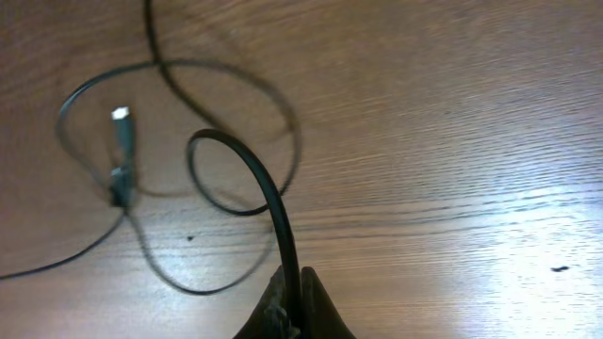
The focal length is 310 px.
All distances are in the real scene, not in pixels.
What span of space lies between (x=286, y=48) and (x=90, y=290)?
0.339 metres

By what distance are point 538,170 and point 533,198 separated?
0.020m

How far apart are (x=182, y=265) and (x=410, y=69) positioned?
25.8 cm

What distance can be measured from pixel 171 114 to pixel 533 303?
31.2 centimetres

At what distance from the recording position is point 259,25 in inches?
7.55

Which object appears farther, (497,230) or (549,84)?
(497,230)

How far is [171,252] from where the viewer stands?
288mm

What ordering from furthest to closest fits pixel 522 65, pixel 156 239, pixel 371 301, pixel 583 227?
pixel 156 239 → pixel 371 301 → pixel 583 227 → pixel 522 65

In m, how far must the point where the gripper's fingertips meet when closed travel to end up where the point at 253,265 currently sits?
0.190

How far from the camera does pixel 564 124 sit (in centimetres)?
18.0

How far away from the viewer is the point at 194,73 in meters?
0.213

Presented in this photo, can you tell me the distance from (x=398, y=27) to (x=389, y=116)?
53 millimetres

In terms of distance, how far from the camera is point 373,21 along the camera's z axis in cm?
17.8

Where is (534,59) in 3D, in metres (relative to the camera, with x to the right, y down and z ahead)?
(0.133, -0.061, 0.170)

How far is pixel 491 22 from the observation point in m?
0.167

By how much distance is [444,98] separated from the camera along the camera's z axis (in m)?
0.188

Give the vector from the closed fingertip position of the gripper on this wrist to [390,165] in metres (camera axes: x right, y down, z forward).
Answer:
(0.064, -0.037, 0.117)

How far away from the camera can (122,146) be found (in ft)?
0.818

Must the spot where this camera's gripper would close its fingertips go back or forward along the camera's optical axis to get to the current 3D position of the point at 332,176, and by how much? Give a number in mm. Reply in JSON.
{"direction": "forward", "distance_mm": 129}

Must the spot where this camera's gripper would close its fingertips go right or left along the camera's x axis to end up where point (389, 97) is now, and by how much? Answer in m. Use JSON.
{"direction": "right", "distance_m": 0.058}

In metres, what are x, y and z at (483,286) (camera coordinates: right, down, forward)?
(0.144, 0.092, 0.236)

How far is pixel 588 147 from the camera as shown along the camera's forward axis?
7.19 inches

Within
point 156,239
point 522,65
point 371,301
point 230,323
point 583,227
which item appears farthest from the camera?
point 230,323

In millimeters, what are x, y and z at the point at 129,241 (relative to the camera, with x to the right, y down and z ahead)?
(-163, 70, 293)

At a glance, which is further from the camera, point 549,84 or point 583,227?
point 583,227

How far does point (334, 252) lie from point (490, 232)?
11.5 cm
